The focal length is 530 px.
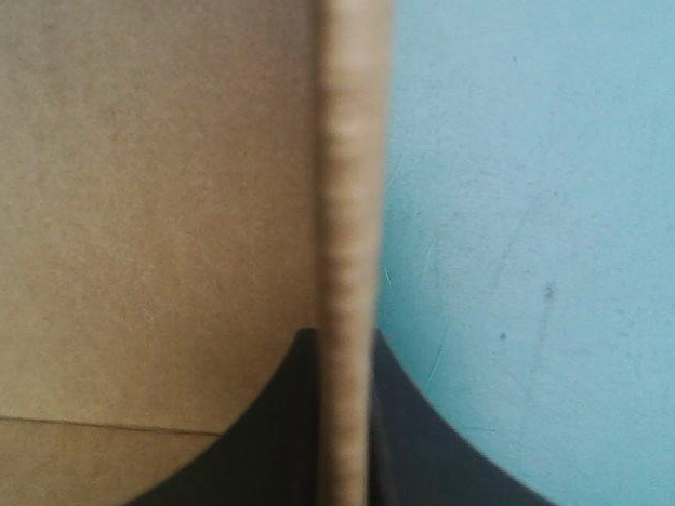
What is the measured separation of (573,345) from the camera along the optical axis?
0.313 metres

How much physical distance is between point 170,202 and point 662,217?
281mm

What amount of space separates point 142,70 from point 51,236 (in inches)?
2.43

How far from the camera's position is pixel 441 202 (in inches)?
13.08

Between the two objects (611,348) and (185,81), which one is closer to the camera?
(185,81)

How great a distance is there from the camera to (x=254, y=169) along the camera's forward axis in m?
0.177

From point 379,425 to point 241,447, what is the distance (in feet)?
0.067

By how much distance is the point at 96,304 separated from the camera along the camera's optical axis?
180 millimetres

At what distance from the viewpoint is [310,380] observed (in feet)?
0.313

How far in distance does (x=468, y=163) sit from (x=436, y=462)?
0.925ft

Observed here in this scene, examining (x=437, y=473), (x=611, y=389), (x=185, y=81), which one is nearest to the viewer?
(x=437, y=473)

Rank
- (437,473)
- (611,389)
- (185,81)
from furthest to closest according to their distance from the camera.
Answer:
(611,389), (185,81), (437,473)

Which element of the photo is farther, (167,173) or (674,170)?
(674,170)

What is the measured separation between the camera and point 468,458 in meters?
0.073

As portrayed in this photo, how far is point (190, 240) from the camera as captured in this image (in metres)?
0.178

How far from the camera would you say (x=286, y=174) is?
0.585ft

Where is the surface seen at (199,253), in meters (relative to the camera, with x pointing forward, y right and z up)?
(0.179, -0.046, 0.000)

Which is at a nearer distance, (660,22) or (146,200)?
(146,200)

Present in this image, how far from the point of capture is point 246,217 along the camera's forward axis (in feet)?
0.586

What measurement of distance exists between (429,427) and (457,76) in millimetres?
300

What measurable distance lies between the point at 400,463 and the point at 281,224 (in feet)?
0.385

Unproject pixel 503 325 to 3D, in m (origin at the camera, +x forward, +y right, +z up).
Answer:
(0.319, 0.098, -0.043)

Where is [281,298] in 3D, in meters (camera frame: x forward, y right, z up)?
(0.183, -0.019, -0.016)
